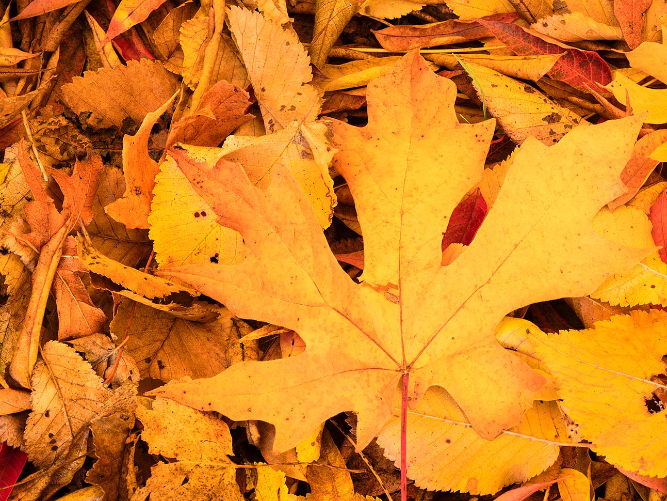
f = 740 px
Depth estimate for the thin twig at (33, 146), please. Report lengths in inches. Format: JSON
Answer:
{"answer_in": 9.6}
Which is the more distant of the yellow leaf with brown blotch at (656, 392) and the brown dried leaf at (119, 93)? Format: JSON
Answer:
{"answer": "brown dried leaf"}
